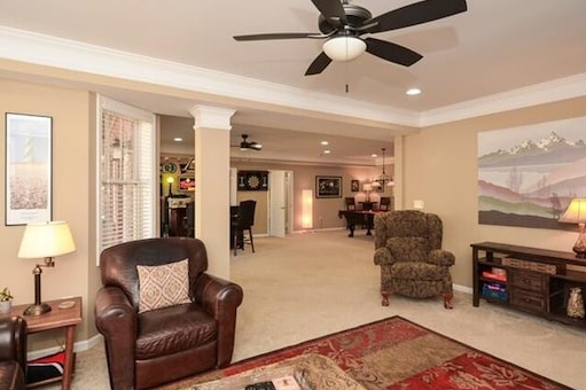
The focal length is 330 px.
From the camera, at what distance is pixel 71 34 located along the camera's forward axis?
267cm

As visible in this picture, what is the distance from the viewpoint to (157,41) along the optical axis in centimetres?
277

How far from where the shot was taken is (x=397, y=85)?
3686 mm

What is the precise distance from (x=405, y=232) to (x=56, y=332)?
157 inches

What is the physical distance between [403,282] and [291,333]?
61.7 inches

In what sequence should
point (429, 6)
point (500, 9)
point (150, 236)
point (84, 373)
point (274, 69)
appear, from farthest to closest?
point (150, 236) → point (274, 69) → point (84, 373) → point (500, 9) → point (429, 6)

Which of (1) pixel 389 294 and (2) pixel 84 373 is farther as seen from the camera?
(1) pixel 389 294

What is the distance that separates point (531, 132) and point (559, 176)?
592 mm

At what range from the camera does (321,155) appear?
34.9 ft

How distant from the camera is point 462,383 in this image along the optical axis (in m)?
2.32

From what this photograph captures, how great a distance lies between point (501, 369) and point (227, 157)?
126 inches

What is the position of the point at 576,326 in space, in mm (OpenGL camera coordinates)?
(2794, -1296, -3121)

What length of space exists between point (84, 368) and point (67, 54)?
251cm

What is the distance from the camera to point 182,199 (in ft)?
26.6

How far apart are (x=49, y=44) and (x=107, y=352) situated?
2.36 meters

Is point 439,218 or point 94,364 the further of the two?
point 439,218

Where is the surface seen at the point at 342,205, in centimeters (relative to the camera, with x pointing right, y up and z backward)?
(185, -42, -1231)

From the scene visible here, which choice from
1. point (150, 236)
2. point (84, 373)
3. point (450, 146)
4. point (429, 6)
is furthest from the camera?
point (450, 146)

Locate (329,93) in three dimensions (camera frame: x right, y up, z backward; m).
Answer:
(0.45, 1.21, -4.04)

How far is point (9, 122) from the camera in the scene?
284cm

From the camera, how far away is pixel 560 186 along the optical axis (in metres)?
3.53

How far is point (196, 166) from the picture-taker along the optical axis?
375cm

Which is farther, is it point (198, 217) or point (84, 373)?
point (198, 217)
